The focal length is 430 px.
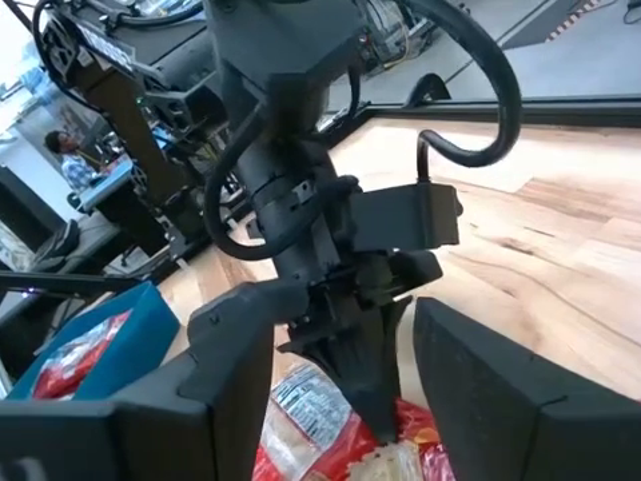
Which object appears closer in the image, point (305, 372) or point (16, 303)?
point (305, 372)

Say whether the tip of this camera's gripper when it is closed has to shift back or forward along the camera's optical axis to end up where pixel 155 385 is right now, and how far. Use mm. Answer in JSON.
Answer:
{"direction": "back", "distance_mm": 47}

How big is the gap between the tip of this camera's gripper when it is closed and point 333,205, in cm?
13.8

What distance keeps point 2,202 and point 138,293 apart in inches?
71.66

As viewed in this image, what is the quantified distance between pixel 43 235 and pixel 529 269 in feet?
7.365

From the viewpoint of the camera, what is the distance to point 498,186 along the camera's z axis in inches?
17.26

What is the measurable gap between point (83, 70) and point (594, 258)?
51.6 centimetres

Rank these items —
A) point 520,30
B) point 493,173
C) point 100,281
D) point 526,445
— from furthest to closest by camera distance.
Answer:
1. point 520,30
2. point 100,281
3. point 493,173
4. point 526,445

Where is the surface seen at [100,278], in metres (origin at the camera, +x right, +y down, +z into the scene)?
(-0.412, 0.071, 0.789)

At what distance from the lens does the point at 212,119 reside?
0.268 m

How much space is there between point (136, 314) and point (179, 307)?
0.138 meters

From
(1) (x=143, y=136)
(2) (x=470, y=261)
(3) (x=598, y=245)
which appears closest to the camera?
(3) (x=598, y=245)

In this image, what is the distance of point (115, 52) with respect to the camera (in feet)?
1.062

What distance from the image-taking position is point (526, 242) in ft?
1.160

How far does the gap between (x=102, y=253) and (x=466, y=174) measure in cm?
102.4

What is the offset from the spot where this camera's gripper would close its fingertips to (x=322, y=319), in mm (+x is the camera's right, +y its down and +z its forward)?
(-6, 24, 130)

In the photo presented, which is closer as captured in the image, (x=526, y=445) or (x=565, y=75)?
(x=526, y=445)

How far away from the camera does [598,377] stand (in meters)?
0.241

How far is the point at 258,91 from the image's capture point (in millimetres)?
205

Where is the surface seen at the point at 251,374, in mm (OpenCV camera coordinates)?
(-13, 25, 78)

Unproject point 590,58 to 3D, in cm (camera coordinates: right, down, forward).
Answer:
(176.3, -119.2, 288.1)

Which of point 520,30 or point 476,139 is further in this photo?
point 520,30

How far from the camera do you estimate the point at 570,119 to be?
45.1 cm

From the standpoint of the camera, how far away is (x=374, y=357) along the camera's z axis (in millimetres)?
241

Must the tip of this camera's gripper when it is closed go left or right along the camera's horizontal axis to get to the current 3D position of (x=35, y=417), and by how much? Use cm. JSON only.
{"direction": "left", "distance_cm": 3.0}

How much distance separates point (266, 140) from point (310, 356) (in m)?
0.128

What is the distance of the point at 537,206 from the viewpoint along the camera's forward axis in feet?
1.253
